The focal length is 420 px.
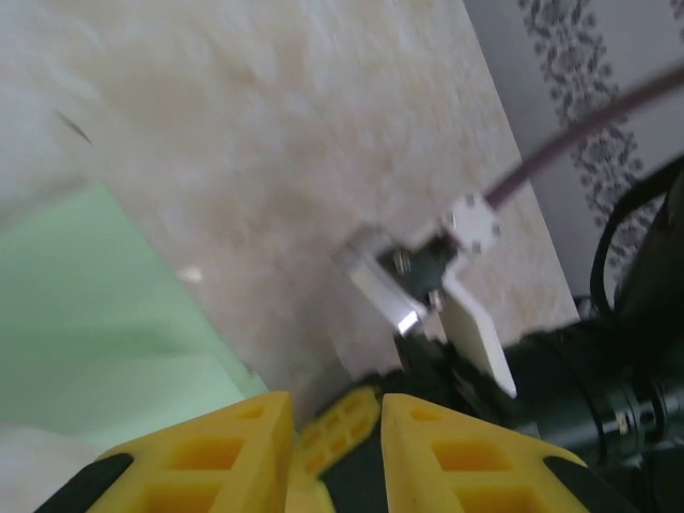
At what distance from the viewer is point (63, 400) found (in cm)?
13.4

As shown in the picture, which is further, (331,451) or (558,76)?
(558,76)

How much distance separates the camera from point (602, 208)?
1.804 ft

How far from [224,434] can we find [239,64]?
0.20m

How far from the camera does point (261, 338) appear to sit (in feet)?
0.63

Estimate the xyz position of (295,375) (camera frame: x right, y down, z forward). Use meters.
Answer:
(-0.019, 0.055, 0.202)

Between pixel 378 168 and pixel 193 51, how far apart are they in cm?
13.7

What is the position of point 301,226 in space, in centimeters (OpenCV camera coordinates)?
(-1.8, -1.8, 22.5)

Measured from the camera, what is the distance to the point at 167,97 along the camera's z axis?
0.602 ft

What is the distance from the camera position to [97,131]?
6.27 inches

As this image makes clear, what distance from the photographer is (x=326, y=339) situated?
0.726 feet

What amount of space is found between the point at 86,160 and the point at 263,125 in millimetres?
93

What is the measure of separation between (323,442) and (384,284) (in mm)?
64

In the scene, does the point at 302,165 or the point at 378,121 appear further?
the point at 378,121

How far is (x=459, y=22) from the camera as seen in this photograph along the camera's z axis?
0.46 m

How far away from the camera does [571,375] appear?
0.15 meters

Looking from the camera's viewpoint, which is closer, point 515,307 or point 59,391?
point 59,391
